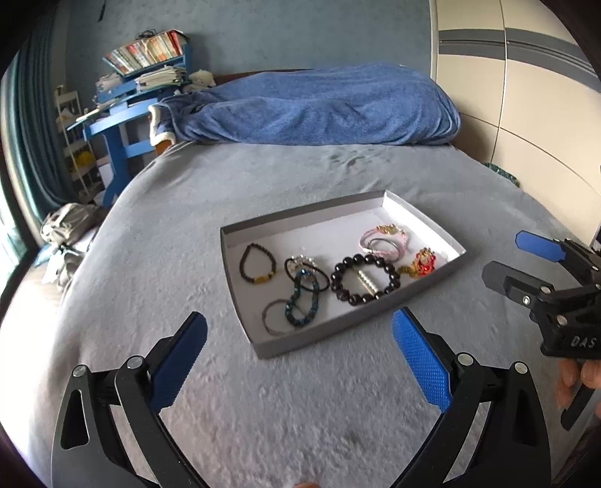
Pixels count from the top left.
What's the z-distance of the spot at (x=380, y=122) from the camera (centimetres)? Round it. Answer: 82 centimetres.
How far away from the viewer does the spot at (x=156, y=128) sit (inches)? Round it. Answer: 28 inches.
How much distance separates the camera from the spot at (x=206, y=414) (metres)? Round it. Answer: 0.15 metres.
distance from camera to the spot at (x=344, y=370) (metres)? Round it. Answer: 0.19 metres.
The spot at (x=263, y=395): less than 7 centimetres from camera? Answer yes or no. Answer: No.
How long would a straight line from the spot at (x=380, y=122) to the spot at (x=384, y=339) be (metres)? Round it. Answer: 0.90 metres.
